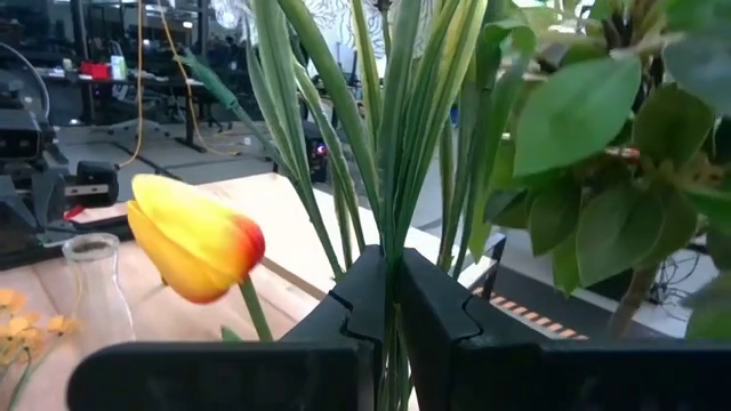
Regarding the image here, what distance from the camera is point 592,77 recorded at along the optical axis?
10.3 centimetres

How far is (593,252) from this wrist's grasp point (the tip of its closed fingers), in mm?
58

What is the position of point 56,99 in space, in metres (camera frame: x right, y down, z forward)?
(-2.982, -1.001, 3.559)

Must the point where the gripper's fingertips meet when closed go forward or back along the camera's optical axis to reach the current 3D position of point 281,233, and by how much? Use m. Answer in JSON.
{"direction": "forward", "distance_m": 0.329}

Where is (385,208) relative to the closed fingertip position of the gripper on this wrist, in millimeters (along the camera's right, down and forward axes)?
(-4, -17, 1)

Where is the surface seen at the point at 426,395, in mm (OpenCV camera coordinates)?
(13, 41, 78)

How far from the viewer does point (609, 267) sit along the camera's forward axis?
106 millimetres

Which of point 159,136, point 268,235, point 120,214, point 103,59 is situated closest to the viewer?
point 268,235

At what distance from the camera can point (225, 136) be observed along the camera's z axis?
504.5cm

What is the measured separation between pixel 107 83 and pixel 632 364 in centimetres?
463.9

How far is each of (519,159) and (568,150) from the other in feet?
0.043

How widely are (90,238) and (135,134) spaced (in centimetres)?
451.0

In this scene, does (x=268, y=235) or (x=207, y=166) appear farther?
(x=207, y=166)

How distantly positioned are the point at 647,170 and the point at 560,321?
2405mm

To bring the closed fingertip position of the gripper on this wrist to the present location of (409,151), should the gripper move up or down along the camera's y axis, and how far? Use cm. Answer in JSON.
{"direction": "up", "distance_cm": 3.4}

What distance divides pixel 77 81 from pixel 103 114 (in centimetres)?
38.3

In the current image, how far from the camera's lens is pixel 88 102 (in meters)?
3.715

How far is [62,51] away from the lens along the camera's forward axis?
11.655ft

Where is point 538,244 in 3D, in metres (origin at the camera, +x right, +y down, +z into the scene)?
(0.063, 0.015, 0.132)

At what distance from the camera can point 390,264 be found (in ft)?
0.346

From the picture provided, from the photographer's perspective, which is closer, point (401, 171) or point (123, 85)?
point (401, 171)

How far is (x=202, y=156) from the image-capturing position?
4.264 m

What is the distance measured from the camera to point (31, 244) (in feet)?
1.836

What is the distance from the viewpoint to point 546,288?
2.505 metres

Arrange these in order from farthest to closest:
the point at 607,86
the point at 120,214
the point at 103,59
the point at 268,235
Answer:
the point at 103,59 → the point at 120,214 → the point at 268,235 → the point at 607,86

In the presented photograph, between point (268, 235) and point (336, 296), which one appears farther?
point (268, 235)
